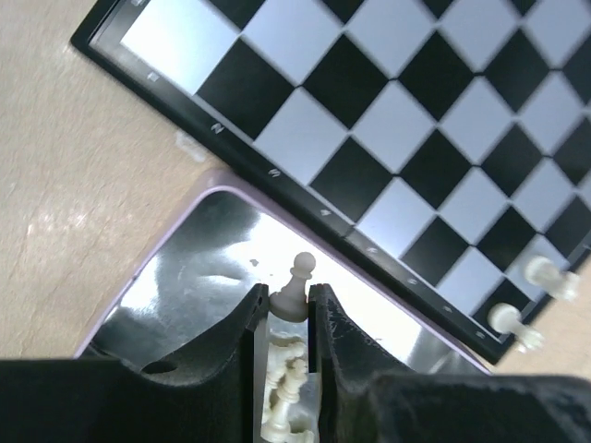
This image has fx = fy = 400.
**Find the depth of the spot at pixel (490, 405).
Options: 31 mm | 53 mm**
31 mm

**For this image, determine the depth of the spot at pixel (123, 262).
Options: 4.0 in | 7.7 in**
7.7 in

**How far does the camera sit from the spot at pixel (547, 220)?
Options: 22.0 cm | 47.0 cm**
22.0 cm

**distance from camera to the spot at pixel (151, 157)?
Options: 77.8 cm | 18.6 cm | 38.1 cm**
18.6 cm

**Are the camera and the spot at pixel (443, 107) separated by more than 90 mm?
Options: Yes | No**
Yes

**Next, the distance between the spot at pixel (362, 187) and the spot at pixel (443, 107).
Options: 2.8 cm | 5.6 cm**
5.6 cm

